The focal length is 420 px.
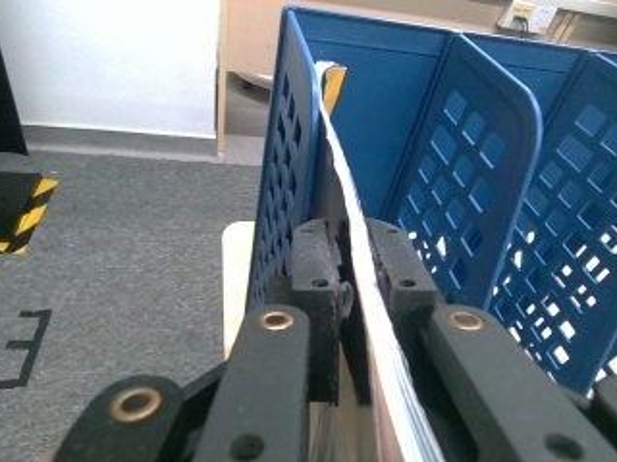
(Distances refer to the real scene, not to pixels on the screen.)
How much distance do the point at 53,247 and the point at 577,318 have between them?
122.3 cm

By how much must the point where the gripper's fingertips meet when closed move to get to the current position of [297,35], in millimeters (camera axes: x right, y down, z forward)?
(-12, -81, 43)

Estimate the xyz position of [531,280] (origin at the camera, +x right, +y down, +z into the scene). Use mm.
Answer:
(140, 31, 263)

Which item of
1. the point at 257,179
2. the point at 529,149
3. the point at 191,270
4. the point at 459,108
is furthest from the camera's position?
the point at 257,179

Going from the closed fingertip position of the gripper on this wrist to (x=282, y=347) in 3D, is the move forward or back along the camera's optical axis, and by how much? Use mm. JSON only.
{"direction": "back", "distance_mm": 50}

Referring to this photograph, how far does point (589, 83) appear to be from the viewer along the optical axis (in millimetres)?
221

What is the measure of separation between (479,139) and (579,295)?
0.118 metres

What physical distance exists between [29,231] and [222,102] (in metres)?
0.726

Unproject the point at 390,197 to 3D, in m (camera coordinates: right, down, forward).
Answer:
(0.052, -0.021, 0.265)

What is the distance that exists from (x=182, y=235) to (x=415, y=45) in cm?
112.0

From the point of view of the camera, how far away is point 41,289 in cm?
102.1

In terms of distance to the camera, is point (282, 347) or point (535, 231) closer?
point (282, 347)

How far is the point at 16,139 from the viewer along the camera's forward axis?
44.80 inches

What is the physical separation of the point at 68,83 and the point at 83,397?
3.246 feet

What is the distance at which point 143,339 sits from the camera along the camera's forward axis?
97.5 centimetres

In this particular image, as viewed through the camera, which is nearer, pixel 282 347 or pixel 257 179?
pixel 282 347

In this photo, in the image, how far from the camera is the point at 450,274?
0.203 metres

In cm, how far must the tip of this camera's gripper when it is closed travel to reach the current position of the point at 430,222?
12.4

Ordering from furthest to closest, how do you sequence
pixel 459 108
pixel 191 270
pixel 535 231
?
pixel 191 270 > pixel 535 231 > pixel 459 108

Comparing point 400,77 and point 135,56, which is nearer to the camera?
point 400,77

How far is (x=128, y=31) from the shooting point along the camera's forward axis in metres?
1.245

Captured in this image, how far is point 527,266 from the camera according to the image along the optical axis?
0.263 metres

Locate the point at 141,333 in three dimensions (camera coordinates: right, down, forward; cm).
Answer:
(-39.5, 24.5, 98.5)

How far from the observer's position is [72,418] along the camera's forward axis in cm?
82.6

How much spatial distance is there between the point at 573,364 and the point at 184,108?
1439 millimetres

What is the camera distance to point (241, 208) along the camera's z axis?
4.495ft

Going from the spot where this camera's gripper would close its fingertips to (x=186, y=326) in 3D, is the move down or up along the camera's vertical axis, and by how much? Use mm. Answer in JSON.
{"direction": "down", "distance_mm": 226}
